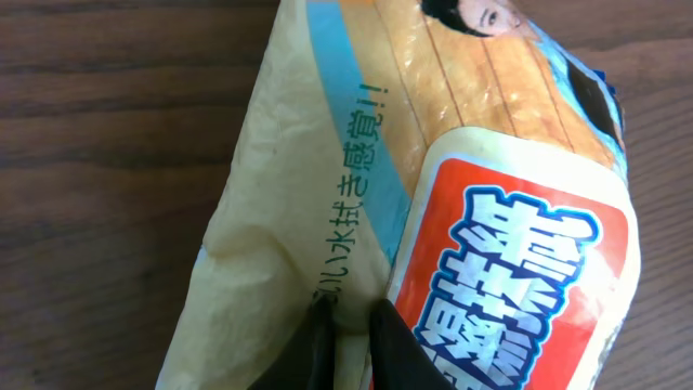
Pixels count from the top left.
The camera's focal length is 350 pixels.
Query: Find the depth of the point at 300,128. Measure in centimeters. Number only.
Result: 7.9
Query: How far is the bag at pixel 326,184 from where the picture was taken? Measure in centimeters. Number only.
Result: 8.1
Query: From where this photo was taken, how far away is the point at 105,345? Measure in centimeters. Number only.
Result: 10.0
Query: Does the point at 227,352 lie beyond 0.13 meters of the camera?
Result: No.
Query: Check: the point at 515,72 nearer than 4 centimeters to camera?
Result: No.
